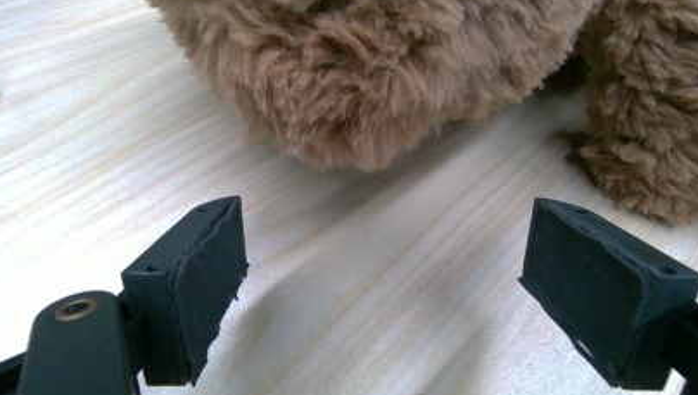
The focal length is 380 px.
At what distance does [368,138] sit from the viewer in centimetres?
8.6

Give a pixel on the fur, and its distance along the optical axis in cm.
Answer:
(384, 71), 8.8 cm

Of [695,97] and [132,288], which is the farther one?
[695,97]

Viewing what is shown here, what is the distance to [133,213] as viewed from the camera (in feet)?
0.411

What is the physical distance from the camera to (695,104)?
118 mm

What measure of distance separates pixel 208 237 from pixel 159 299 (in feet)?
0.054

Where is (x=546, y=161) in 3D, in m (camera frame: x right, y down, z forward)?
(0.082, -0.015, 0.154)

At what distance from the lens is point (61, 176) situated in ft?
0.432

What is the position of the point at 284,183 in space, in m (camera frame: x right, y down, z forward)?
(-0.024, -0.005, 0.137)

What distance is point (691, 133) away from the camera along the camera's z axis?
4.80 inches

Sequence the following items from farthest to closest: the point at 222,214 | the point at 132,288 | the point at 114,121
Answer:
the point at 114,121
the point at 222,214
the point at 132,288

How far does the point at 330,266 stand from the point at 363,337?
24 mm

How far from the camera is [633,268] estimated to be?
0.064m

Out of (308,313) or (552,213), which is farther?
(308,313)

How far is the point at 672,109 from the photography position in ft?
0.401

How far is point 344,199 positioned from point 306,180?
0.053 feet

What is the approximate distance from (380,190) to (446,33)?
63 millimetres

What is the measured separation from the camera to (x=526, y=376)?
104 mm
